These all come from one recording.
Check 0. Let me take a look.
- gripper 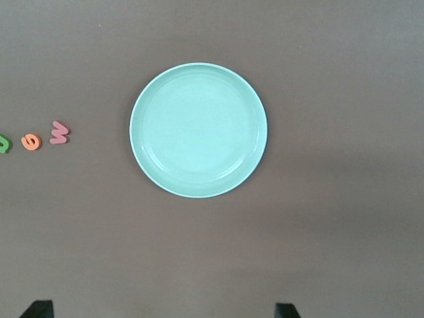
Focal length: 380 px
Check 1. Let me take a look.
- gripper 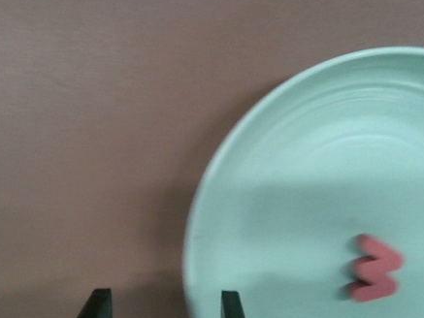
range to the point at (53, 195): 19 cm
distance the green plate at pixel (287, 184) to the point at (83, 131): 11 cm
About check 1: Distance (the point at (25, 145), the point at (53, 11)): 7 cm
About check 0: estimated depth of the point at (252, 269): 64 cm
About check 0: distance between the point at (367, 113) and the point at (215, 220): 28 cm
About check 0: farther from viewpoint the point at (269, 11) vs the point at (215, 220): The point at (215, 220)
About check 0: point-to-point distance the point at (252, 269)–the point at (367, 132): 29 cm
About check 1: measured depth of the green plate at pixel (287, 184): 20 cm
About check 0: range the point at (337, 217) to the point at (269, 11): 33 cm
